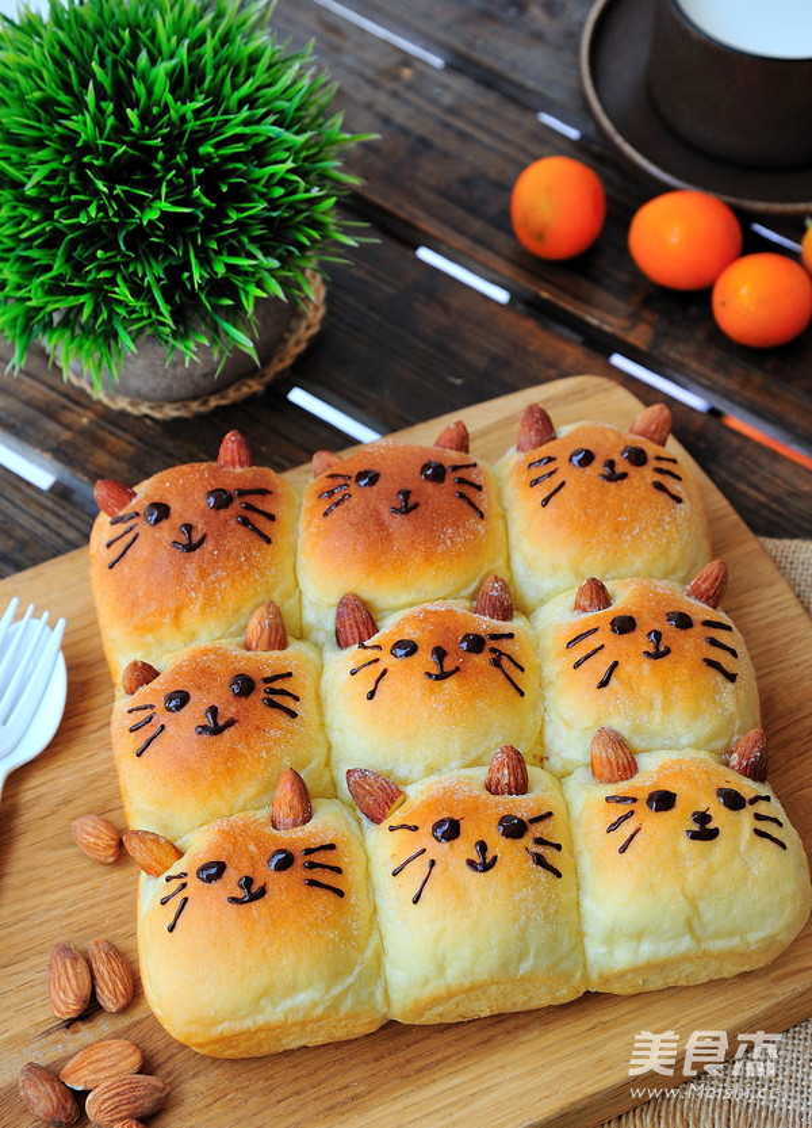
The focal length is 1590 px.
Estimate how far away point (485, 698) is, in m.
0.445
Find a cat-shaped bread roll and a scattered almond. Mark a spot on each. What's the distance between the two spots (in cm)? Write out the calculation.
Cat-shaped bread roll: at (260, 929), depth: about 41.5 cm
Scattered almond: at (102, 1063), depth: about 43.8 cm
Offset in the image plane: about 6.2 cm
Depth offset = 43.8 - 41.5 = 2.3 cm
Total distance = sqrt(offset in the image plane^2 + depth offset^2) = sqrt(6.2^2 + 2.3^2) = 6.6 cm
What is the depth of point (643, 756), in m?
0.447
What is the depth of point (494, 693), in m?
0.446
